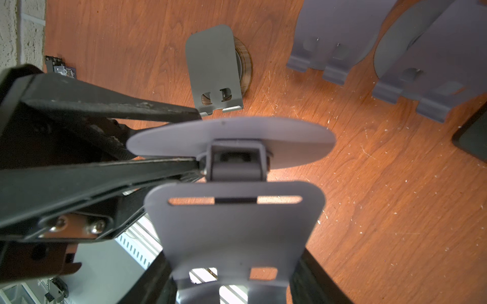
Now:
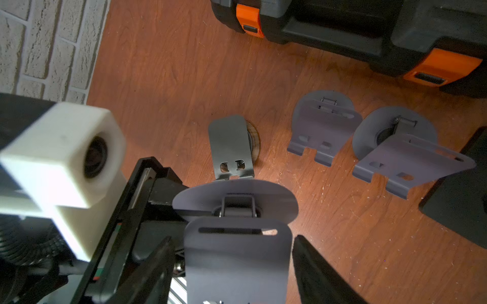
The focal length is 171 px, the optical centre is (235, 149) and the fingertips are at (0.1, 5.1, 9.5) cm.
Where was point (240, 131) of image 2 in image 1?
[227, 48]
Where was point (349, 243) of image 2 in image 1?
[354, 186]
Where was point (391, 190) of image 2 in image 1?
[424, 113]
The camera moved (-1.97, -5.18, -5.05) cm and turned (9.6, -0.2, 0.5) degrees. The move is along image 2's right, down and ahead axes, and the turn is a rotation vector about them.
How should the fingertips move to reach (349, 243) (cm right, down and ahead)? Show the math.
In image 1: (354, 186)
Lens distortion: small, but non-square pixels can throw off triangulation
Depth by eye ≈ 24.5 cm
Right of the camera ≈ 16.5 cm
Down from the camera ≈ 12.6 cm
From the fingertips = (right, down, depth) - fingertips = (16.5, 12.6, 24.5) - (0.1, 5.1, 9.5) = (16.4, 7.5, 15.0) cm
If I closed now, would that point be between the fingertips? no
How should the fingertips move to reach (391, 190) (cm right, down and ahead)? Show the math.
In image 1: (424, 113)
Lens distortion: small, but non-square pixels can throw off triangulation
Depth by eye ≈ 20.3 cm
Right of the camera ≈ 18.6 cm
Down from the camera ≈ 4.6 cm
From the fingertips = (right, down, depth) - fingertips = (18.6, 4.6, 20.3) - (0.1, 5.1, 9.5) = (18.5, -0.5, 10.8) cm
If I closed now, would that point be between the fingertips? no
